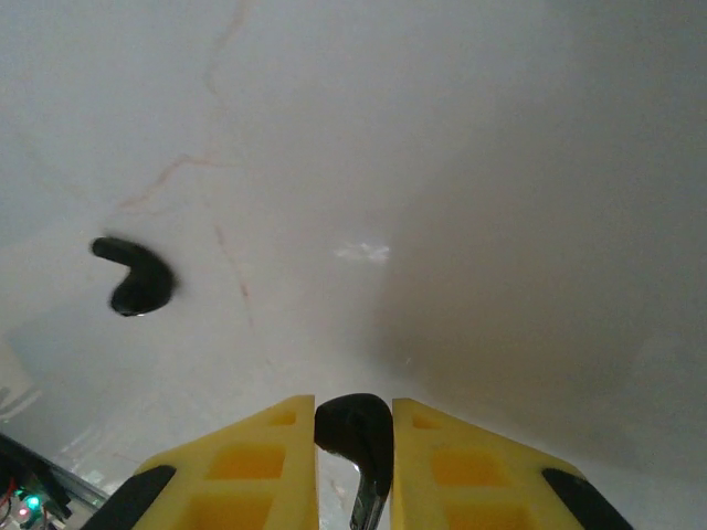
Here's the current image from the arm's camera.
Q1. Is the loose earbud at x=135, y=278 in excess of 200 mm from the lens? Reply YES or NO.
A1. NO

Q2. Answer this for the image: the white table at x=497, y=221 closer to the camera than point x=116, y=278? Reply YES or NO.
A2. YES

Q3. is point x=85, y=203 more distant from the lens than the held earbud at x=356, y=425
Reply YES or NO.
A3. YES

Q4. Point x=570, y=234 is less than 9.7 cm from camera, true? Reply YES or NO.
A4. YES

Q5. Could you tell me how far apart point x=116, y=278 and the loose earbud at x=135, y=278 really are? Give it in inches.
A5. approx 1.1 in

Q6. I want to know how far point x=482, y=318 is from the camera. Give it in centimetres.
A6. Looks like 8.1 cm.

